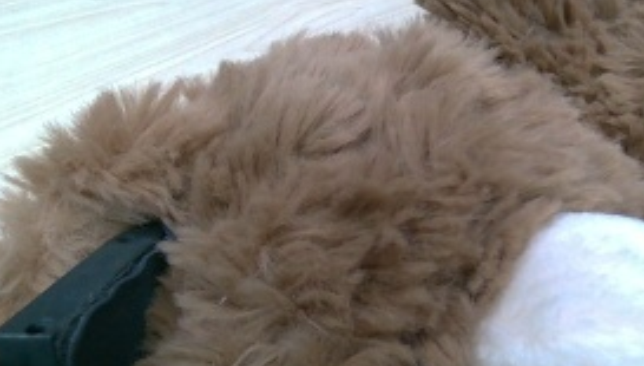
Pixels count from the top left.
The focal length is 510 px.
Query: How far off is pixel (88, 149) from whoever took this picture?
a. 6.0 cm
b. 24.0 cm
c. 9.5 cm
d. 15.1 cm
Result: c. 9.5 cm
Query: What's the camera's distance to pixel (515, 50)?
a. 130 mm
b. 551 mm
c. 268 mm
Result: a. 130 mm
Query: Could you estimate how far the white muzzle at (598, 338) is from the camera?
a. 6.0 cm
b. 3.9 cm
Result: a. 6.0 cm
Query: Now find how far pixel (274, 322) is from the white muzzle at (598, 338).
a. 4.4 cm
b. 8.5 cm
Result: a. 4.4 cm
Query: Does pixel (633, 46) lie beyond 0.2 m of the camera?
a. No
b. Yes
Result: a. No
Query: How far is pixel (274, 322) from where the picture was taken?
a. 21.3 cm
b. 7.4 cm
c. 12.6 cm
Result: b. 7.4 cm
